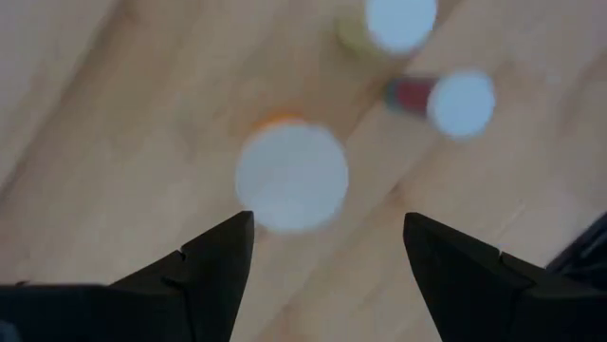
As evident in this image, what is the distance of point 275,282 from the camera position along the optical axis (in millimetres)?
222

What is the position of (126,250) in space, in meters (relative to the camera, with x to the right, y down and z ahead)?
(-0.116, 0.049, 0.197)

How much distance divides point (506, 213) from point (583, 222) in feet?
0.235

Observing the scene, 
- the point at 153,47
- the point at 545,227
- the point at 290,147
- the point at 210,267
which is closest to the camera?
the point at 210,267

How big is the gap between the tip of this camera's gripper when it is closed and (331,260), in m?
0.121

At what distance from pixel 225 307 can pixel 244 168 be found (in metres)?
0.057

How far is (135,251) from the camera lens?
7.79 inches

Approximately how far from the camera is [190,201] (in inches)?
7.57

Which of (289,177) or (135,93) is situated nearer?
(289,177)

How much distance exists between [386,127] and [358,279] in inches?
4.55

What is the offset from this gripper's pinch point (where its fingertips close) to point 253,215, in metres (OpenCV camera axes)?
(-0.030, -0.003, 0.010)

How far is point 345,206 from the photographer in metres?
0.209

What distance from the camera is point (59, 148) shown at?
17.1cm

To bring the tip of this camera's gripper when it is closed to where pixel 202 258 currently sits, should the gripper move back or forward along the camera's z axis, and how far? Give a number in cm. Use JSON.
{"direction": "back", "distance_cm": 4.1}

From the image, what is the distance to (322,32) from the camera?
171 mm

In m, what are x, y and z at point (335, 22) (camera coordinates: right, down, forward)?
(0.016, -0.084, 0.170)

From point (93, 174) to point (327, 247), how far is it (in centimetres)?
15.4

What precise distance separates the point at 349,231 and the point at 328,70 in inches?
4.27

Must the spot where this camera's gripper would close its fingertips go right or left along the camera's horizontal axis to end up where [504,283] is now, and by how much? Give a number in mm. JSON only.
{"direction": "right", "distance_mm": 29}

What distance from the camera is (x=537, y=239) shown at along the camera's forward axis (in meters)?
0.243

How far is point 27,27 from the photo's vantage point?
0.494 feet

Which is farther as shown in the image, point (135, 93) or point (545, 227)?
point (545, 227)

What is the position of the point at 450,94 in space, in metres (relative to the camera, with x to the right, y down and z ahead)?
(0.062, -0.034, 0.132)

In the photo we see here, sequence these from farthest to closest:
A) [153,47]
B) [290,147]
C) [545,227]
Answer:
1. [545,227]
2. [153,47]
3. [290,147]

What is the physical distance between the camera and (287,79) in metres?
0.177

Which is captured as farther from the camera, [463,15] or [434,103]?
[463,15]

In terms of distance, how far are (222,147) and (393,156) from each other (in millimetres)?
109
